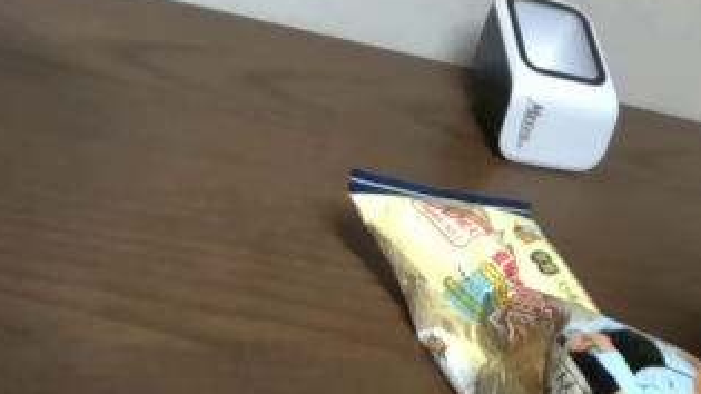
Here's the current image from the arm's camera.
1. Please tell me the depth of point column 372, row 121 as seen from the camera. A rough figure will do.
Looks like 20 inches.
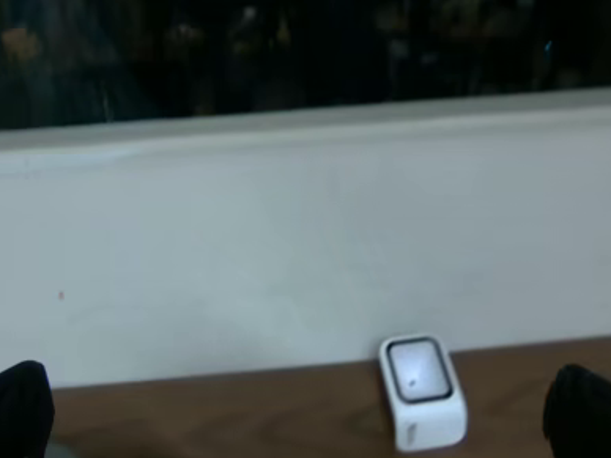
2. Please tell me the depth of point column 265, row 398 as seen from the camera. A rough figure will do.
Looks like 28 inches.
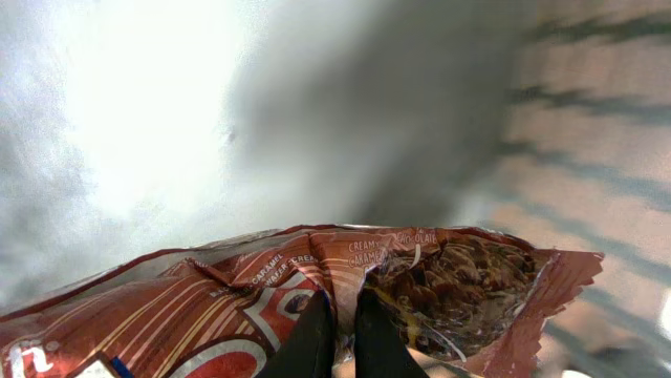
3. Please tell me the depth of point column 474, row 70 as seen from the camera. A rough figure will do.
Looks like 10 inches.
